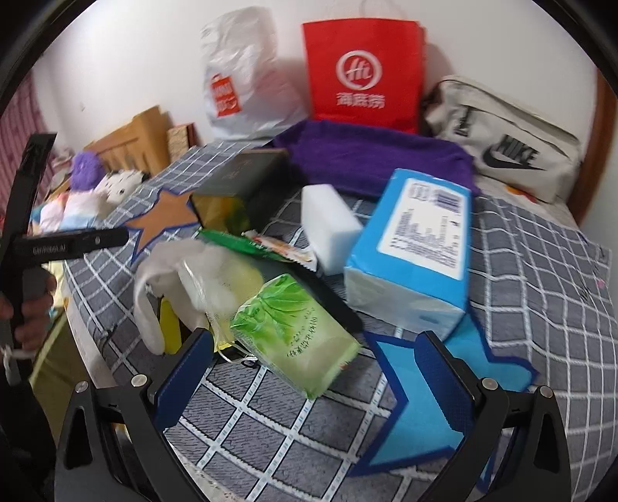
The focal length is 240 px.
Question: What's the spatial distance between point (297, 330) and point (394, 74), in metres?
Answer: They're about 0.449 m apart.

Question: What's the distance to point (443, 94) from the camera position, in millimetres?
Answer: Its depth is about 316 mm.

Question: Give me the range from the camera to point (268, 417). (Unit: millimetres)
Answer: Looks like 143 mm.

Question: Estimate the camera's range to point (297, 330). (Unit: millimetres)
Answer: I'd estimate 141 mm.

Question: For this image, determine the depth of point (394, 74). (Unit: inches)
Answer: Point (394, 74) sits about 12.4 in away.

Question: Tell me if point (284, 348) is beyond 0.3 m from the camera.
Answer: no

